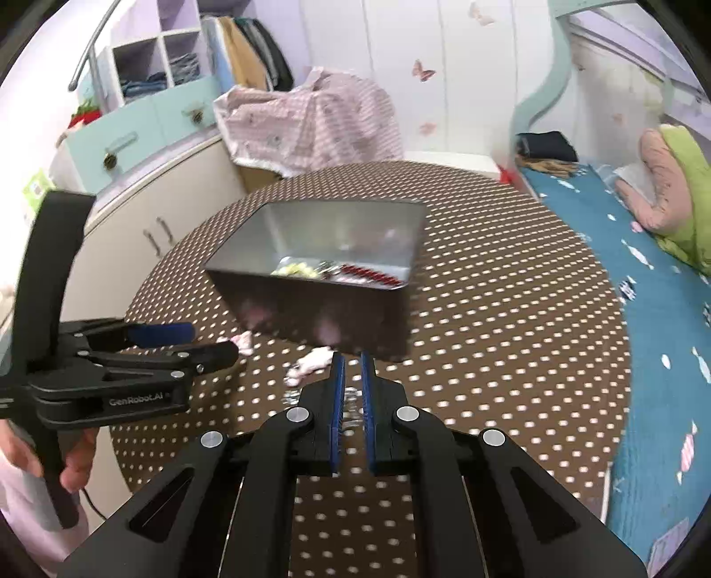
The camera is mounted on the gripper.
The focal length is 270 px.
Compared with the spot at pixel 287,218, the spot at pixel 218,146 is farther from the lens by 66 centimetres.
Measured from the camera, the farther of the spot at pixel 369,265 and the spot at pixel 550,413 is the spot at pixel 369,265.
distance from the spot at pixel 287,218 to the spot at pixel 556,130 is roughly 167 centimetres
